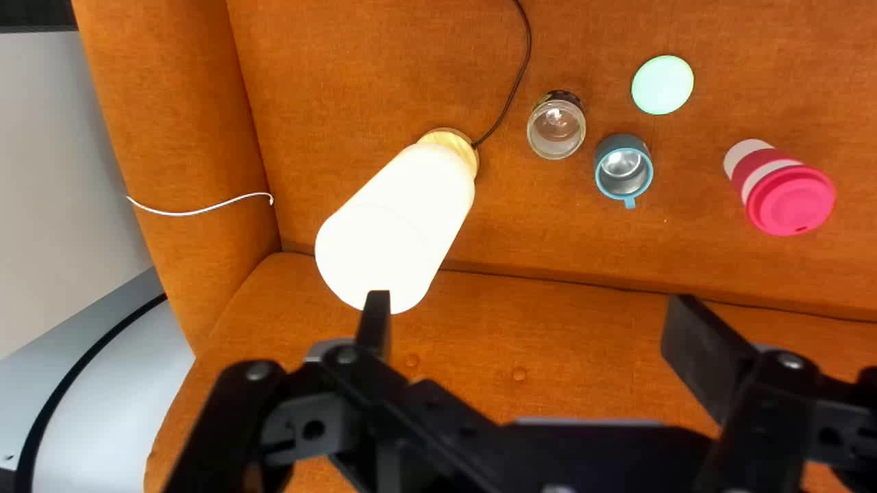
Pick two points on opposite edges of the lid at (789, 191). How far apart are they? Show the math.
Physical span ≈ 8.3 cm
Opposite edges: (786, 167), (796, 234)
Span in the image = sqrt((796 - 786)^2 + (234 - 167)^2) = 68 px
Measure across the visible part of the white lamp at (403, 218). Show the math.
Physical span ≈ 13.8 cm
Opposite edges: (369, 181), (442, 260)
Span in the image = sqrt((442 - 369)^2 + (260 - 181)^2) = 108 px
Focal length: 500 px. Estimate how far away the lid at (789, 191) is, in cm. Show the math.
Distance = focal length * physical span / span in the image = 500 * 8.3 / 68 = 61.0 cm
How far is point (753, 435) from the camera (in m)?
0.09
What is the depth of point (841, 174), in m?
0.77
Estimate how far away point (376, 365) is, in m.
0.11
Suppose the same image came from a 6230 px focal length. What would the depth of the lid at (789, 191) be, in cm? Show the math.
Distance = focal length * physical span / span in the image = 6230 * 8.3 / 68 = 760.4 cm
